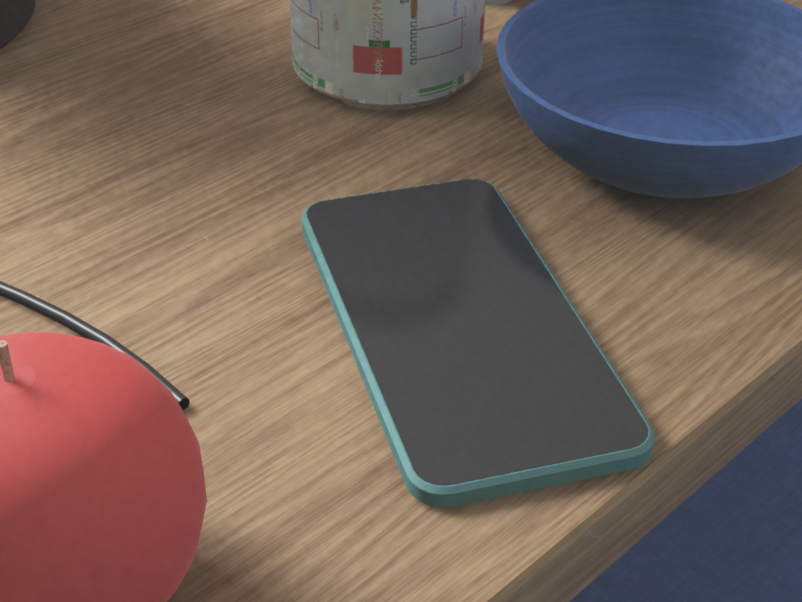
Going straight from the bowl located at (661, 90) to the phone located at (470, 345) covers 194 mm.
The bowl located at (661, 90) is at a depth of 561 mm.
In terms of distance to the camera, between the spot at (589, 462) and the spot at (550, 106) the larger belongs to the spot at (550, 106).
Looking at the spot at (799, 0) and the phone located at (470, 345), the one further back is the spot at (799, 0).
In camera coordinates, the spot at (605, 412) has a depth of 397 mm.
